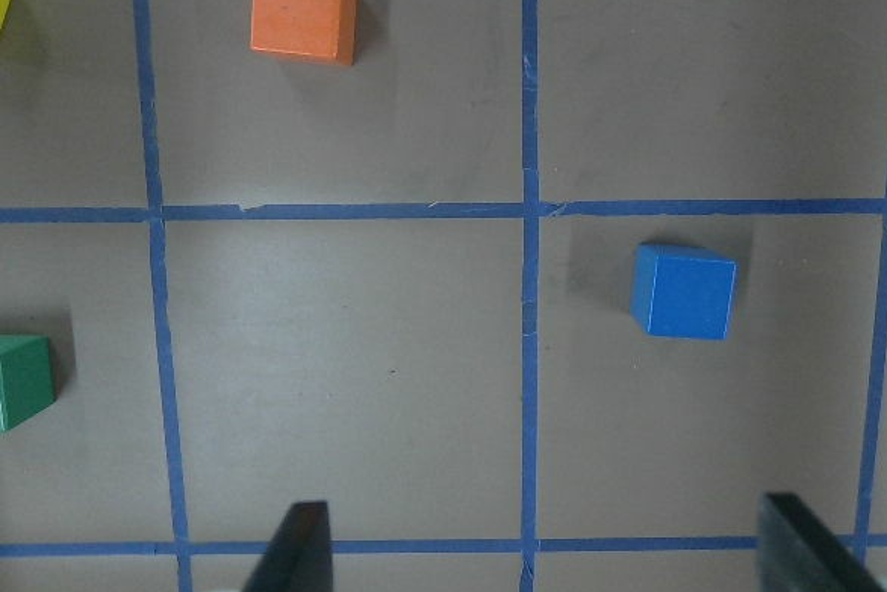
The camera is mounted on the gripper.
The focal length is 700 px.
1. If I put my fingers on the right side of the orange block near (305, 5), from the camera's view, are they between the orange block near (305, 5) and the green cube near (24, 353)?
No
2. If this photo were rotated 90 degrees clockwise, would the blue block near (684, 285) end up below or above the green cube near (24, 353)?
Below
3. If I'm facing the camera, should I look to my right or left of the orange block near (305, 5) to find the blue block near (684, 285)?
Left
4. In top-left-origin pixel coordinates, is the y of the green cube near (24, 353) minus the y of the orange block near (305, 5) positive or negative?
Positive
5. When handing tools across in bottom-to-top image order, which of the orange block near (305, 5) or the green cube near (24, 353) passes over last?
The orange block
